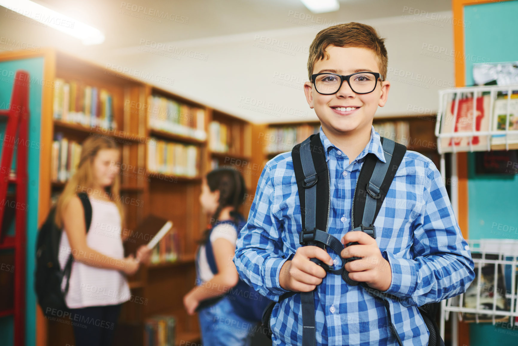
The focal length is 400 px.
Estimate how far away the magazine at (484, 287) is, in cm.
128.7
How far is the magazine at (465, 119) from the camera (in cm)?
131.4
